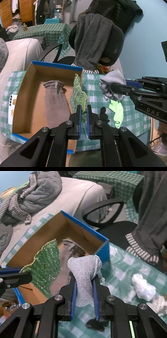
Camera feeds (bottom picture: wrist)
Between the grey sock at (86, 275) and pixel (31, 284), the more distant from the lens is pixel (31, 284).
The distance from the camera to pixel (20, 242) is 50.6 cm.
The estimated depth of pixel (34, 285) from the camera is 15.2 cm.
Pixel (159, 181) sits 31.9 cm from the camera.
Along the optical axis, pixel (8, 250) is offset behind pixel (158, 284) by 63.1 cm.
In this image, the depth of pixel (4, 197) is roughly 119.8 cm.
